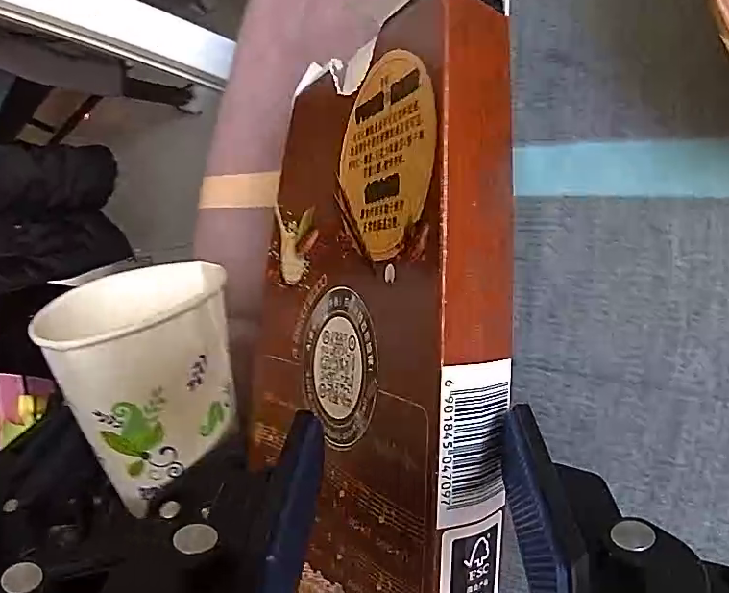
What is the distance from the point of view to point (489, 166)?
12.2 cm

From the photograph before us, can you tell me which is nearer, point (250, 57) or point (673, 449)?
point (673, 449)

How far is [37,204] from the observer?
0.77 metres

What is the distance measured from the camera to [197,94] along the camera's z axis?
1.29m

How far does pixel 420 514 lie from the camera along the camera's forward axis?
115mm

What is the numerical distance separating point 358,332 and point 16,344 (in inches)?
31.24

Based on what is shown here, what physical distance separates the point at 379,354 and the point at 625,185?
7.7 cm

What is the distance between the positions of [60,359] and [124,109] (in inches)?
66.12

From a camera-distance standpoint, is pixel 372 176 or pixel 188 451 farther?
pixel 188 451

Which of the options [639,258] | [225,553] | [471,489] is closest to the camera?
[225,553]

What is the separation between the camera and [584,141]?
15.0 cm

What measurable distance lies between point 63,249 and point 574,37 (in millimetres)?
848

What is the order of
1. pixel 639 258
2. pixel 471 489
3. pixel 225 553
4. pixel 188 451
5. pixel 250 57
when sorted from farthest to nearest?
1. pixel 250 57
2. pixel 188 451
3. pixel 639 258
4. pixel 471 489
5. pixel 225 553

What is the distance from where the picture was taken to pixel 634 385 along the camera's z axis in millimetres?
134

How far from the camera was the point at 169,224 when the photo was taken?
1.33 meters

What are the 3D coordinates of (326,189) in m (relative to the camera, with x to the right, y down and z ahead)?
(-0.011, -0.030, 0.164)

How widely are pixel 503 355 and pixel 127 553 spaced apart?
0.08 metres

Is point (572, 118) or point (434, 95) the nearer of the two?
point (434, 95)

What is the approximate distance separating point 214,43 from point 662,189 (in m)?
0.44

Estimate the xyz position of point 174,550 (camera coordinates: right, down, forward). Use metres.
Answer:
(-0.029, 0.038, 0.079)

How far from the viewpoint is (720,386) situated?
119 millimetres

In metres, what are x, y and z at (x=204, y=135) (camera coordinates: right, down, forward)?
(-0.369, -0.361, 1.276)

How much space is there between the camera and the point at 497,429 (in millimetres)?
117
